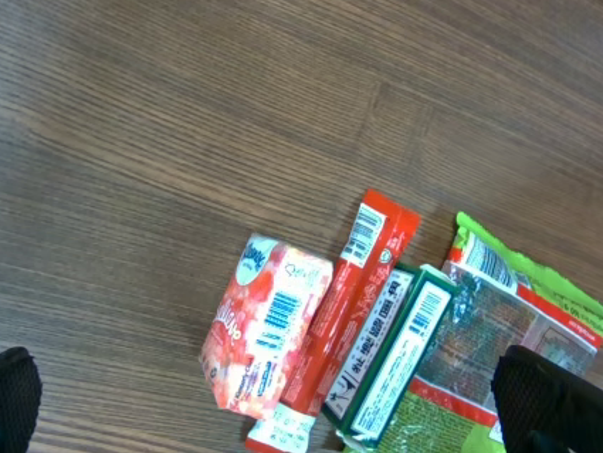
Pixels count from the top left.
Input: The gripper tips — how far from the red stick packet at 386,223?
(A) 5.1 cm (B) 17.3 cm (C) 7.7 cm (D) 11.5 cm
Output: B
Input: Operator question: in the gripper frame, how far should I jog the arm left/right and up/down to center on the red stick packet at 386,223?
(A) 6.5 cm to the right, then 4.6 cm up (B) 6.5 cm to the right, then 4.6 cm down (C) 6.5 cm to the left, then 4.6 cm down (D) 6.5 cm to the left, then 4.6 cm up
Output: B
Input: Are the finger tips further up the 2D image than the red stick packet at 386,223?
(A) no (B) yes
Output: A
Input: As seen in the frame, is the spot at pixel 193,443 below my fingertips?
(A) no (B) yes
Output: B
